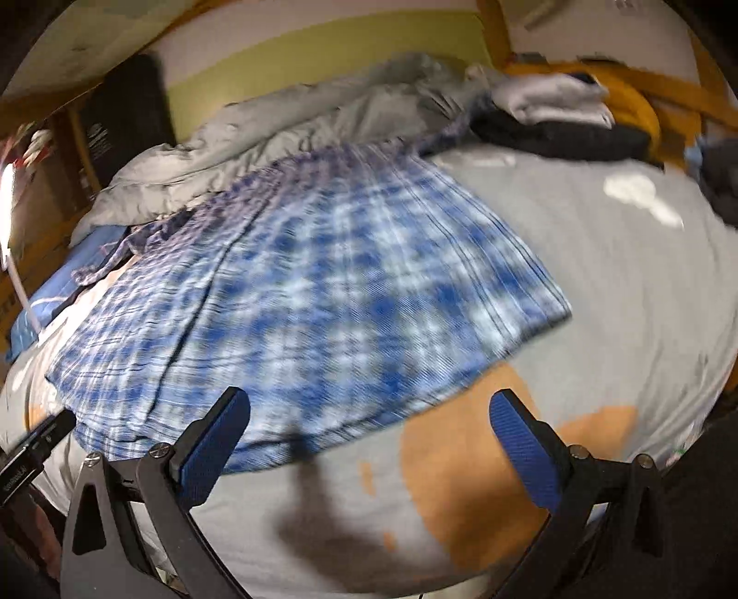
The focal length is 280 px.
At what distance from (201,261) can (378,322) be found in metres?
0.245

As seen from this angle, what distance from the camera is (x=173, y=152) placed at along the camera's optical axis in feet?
2.174

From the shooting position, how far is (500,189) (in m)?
0.251

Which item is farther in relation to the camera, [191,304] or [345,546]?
[191,304]

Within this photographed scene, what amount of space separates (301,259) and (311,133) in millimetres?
651

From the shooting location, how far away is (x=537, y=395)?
10.9 cm

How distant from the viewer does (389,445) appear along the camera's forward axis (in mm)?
113

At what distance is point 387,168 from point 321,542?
1.501 feet

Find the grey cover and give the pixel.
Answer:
[646,286]

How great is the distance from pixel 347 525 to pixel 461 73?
1.392m

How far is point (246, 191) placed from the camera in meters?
0.607

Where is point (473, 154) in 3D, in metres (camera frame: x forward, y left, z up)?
(0.388, -0.172, 0.249)

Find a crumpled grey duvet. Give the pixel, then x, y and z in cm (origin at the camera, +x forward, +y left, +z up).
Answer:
(277, 125), at (67.7, 26.0, 53.5)

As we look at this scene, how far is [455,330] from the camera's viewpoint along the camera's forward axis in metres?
0.141

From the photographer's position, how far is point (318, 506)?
0.340 ft

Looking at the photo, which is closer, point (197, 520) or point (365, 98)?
point (197, 520)

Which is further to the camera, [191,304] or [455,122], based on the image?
[455,122]

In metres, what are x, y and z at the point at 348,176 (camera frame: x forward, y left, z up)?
(0.428, 0.028, 0.214)

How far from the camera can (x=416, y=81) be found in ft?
2.589
